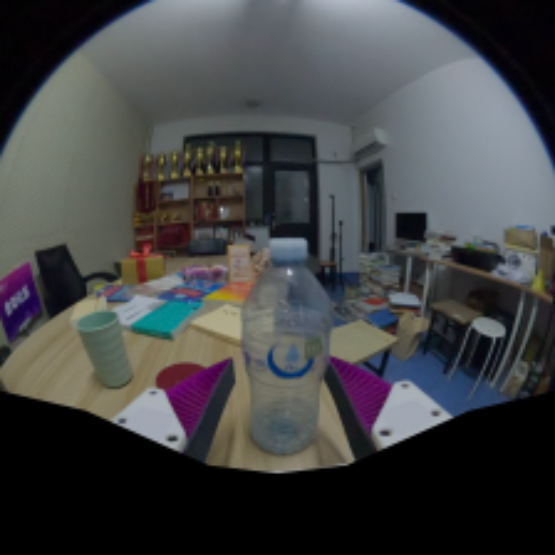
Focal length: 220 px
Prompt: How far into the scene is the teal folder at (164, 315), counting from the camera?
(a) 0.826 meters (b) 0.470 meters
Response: b

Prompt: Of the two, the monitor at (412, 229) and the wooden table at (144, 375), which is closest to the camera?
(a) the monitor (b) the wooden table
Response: b

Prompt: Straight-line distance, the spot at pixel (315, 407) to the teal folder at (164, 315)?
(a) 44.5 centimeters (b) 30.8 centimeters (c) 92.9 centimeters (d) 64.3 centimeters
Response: a

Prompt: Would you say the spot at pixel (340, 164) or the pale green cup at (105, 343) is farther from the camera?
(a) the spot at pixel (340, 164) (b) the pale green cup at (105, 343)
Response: a

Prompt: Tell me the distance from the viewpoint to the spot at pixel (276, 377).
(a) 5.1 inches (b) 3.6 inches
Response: a

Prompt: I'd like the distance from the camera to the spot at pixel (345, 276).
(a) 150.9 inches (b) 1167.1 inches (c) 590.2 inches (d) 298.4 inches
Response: a

